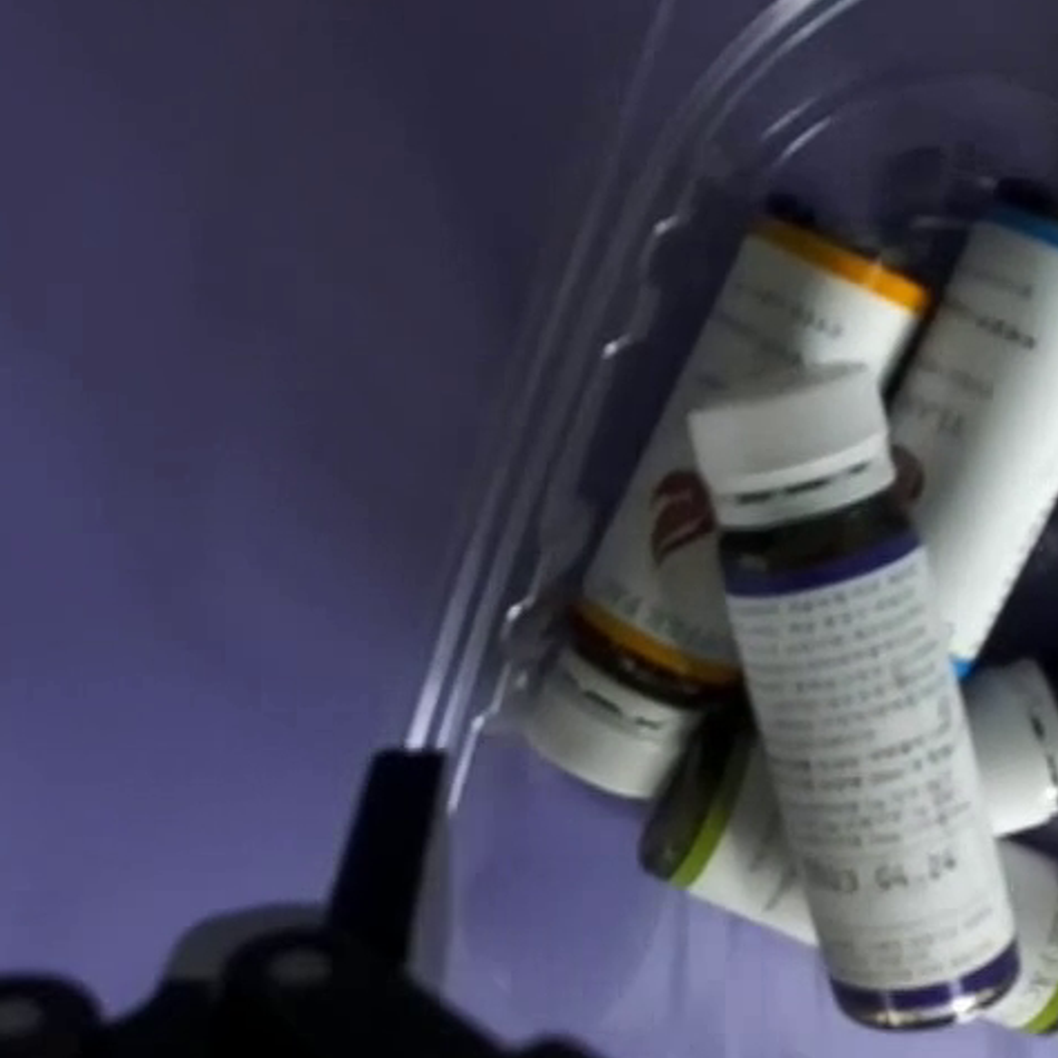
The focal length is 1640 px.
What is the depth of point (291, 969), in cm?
11.4
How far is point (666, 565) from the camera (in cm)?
20.5
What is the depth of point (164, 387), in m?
0.223
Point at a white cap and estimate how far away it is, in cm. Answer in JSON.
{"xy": [608, 731], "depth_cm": 21.2}
